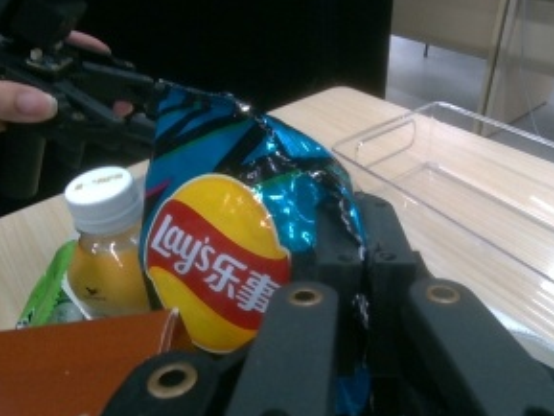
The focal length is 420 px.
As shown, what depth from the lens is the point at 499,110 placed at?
5.338 ft

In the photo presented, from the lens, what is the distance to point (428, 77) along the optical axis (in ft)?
7.239

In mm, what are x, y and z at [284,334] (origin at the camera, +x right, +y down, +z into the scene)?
(1, 19, 62)

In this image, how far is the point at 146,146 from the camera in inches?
10.54

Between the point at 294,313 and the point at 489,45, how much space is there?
175.0 cm

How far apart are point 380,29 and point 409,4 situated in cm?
52.9

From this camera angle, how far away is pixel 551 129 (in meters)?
1.714

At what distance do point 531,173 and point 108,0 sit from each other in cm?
113.0

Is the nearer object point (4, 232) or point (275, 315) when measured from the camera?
point (275, 315)

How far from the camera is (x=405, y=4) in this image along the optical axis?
5.596 feet

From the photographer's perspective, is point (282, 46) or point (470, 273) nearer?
point (470, 273)

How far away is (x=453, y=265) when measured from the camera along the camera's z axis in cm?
34.9

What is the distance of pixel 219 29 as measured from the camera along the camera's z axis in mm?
1319

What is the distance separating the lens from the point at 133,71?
0.313 m

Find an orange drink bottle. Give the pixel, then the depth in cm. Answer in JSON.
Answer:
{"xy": [102, 248], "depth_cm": 19.4}

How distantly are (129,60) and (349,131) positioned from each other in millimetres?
919

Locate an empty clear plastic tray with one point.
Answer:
(528, 229)

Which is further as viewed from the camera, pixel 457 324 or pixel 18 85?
pixel 18 85

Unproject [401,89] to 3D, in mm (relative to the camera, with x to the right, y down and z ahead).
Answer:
(652, -621, 2120)
